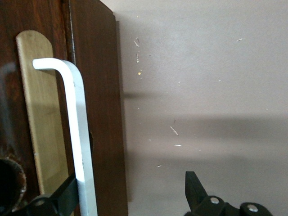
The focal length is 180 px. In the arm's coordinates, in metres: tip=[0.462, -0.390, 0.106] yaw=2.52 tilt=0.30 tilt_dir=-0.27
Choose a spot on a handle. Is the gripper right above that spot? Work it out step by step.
Handle: at (76, 126)
Where the gripper would land: (159, 136)
Offset right in the picture ≈ -0.028 m
Offset up in the picture ≈ 0.058 m
Picture right, in the arm's axes = (cos(yaw), sin(yaw)) = (cos(2.52), sin(2.52)) = (-0.813, 0.582)
Picture up, in the arm's axes = (-sin(yaw), cos(yaw)) = (-0.582, -0.813)
Move = offset right * picture right + offset up * picture up = -0.028 * (-0.813, 0.582) + 0.058 * (-0.582, -0.813) = (-0.011, -0.063) m
Goal = tip + move = (0.462, -0.390) + (-0.011, -0.063) = (0.451, -0.453) m
Length of the move = sqrt((-0.011)^2 + (-0.063)^2) = 0.064 m
Lined up (within 0.02 m)? 0.064 >= 0.02, so no
